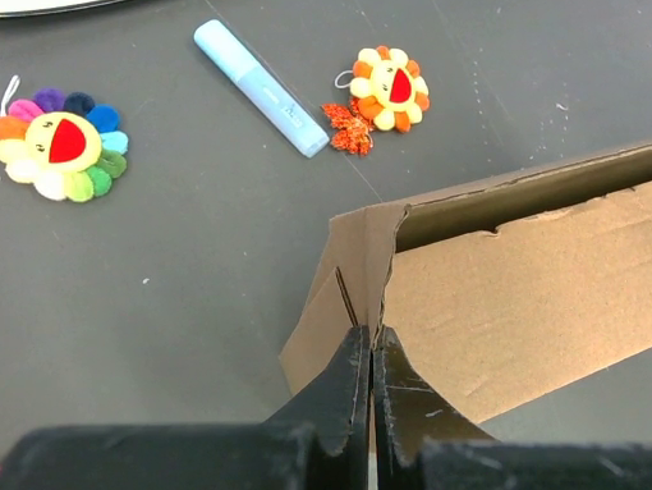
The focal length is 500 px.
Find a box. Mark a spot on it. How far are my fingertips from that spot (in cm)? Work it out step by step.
Where the fingertips would meet: pixel (372, 340), depth ≈ 14.9 cm
Box: pixel (520, 282), depth ≈ 17.4 cm
Forward = object depth - fingertip depth = 17.4 - 14.9 = 2.5 cm
Right of the fingertips ≈ 5.2 cm
Down from the fingertips ≈ -1.7 cm
Straight-line distance = √(forward² + right² + down²) = √(2.5² + 5.2² + (-1.7)²) = 6.0 cm
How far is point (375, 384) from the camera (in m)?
0.101
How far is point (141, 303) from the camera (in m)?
0.306
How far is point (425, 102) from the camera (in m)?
0.394
